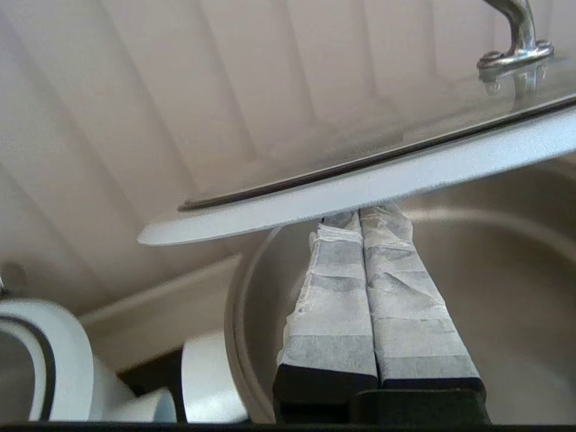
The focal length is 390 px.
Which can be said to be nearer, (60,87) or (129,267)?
(60,87)

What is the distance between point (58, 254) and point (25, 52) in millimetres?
210

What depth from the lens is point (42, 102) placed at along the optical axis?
371 millimetres

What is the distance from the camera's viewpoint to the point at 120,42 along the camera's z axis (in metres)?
0.359

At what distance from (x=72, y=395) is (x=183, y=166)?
0.240m

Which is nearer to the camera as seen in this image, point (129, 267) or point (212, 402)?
point (212, 402)

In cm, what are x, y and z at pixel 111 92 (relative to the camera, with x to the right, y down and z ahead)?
(-16.2, -11.4, 37.9)

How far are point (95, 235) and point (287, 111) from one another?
0.251 metres

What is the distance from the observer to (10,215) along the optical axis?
16.47 inches

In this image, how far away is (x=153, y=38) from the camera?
362 mm

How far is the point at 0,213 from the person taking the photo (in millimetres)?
416

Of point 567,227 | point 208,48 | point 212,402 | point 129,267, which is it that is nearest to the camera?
point 212,402

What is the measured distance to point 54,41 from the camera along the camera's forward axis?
349 mm

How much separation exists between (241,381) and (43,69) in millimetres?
313

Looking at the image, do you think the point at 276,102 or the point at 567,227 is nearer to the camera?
the point at 567,227

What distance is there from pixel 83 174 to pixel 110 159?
3.1cm

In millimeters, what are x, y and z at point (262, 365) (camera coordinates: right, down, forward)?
(-17, 104, 274)

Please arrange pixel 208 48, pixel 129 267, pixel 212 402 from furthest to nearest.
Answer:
pixel 129 267, pixel 208 48, pixel 212 402

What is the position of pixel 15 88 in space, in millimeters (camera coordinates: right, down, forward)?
(-234, -110, 361)

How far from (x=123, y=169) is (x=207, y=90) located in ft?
0.394

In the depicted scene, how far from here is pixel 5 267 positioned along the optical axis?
0.401 meters

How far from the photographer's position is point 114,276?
18.96 inches

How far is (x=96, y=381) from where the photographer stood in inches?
11.14
